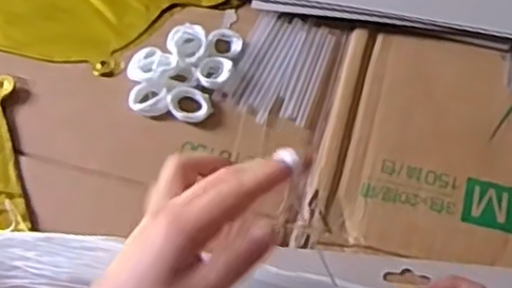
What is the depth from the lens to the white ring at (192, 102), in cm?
51.4
